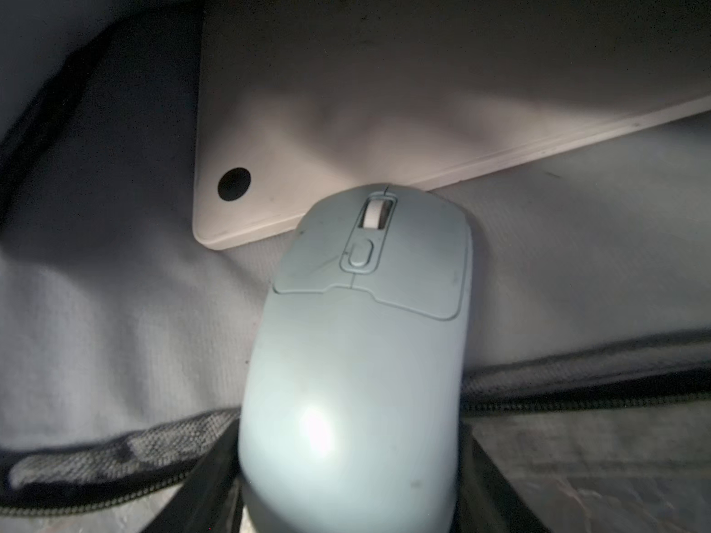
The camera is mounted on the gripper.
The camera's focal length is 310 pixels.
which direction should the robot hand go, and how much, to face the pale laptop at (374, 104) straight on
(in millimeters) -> 15 to the right, 88 up
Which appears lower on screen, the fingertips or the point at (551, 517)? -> The point at (551, 517)
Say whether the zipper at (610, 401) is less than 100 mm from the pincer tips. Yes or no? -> Yes
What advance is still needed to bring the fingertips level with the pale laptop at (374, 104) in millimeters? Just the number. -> 83
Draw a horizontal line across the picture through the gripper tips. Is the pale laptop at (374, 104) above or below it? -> Above
